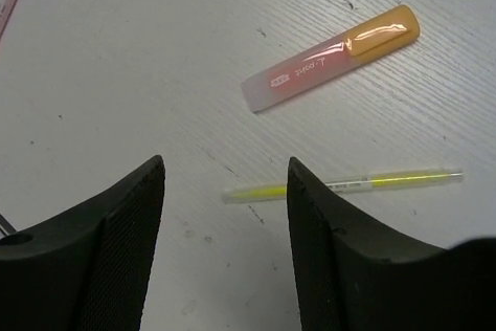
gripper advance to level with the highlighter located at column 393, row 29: 12.0 cm
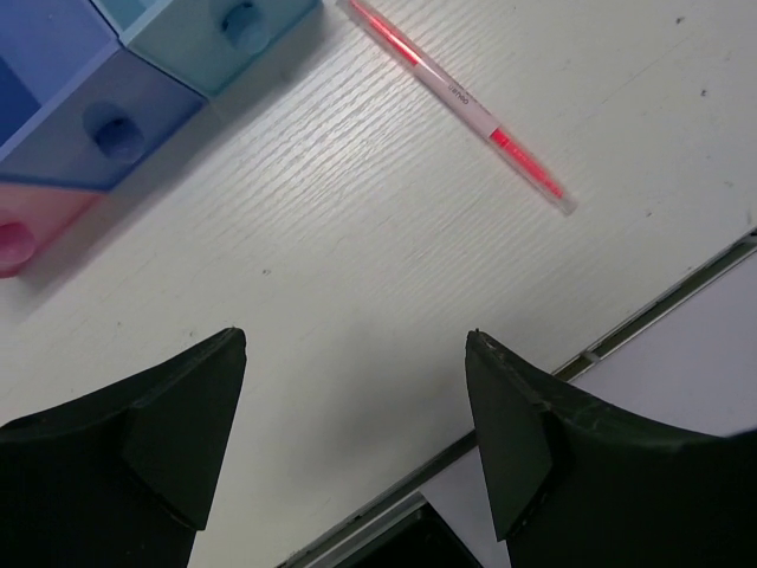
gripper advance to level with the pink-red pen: 14.0 cm
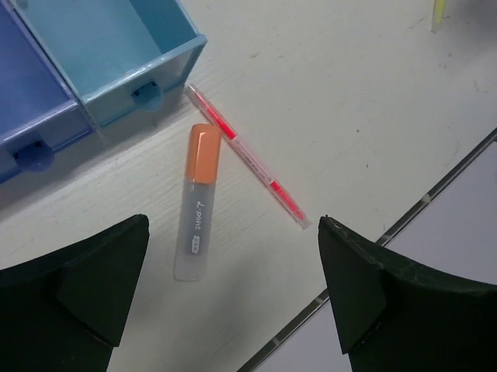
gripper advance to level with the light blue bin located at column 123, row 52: 13.3 cm
